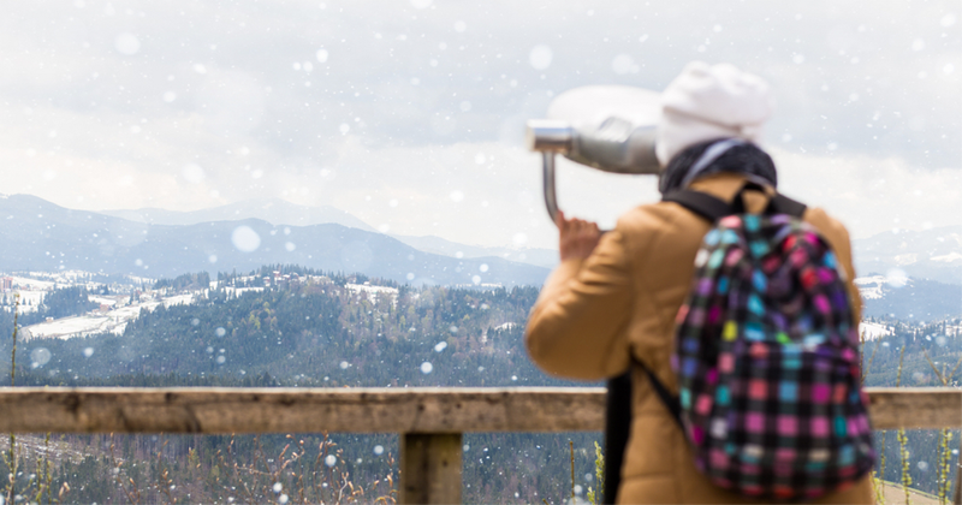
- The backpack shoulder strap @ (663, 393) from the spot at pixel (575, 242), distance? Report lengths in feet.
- 1.3 feet
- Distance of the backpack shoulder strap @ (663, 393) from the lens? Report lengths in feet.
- 5.3 feet
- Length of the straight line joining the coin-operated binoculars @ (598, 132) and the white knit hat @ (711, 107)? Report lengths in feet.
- 0.9 feet
